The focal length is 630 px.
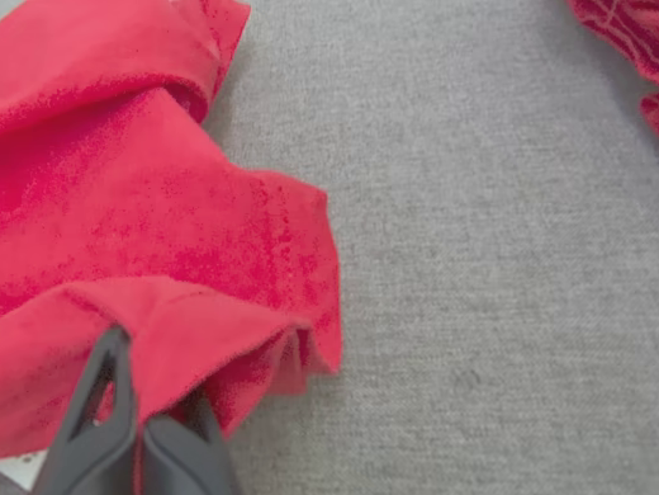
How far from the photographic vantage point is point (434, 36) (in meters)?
0.265

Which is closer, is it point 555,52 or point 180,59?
point 180,59

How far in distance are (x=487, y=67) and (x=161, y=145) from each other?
128 mm

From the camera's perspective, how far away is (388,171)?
0.707ft

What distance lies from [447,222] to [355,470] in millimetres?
80

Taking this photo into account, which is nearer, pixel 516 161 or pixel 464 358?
pixel 464 358

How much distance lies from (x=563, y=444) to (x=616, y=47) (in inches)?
5.45

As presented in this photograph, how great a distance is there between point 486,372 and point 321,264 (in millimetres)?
48

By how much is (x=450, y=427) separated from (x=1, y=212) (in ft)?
0.438

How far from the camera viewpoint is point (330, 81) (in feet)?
0.834

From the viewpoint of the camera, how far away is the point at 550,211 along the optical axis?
0.200m

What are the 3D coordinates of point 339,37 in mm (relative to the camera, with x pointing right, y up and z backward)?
(2, 86, -276)

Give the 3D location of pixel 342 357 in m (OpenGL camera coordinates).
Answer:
(0.003, -0.029, -0.171)

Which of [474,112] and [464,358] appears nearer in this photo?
[464,358]

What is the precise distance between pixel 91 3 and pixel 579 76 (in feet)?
0.537

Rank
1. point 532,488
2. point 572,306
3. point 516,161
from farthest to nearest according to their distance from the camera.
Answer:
point 516,161
point 572,306
point 532,488

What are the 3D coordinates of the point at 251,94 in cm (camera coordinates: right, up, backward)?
(-3.1, 6.1, -25.6)

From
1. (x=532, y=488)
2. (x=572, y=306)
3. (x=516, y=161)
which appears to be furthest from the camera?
(x=516, y=161)

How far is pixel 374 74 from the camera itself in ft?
0.830

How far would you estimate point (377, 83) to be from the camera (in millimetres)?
250

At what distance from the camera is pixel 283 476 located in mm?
153

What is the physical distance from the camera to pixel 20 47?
0.675 ft

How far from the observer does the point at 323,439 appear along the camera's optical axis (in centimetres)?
15.8
